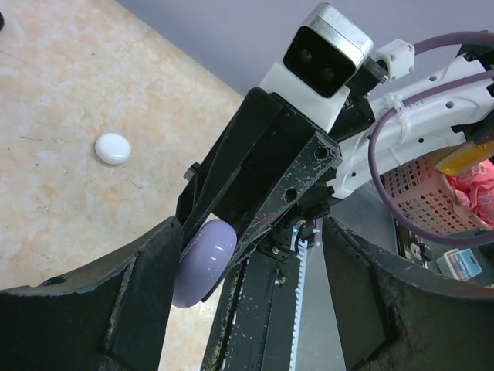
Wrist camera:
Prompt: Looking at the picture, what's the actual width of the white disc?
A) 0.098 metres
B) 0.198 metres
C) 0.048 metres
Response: C) 0.048 metres

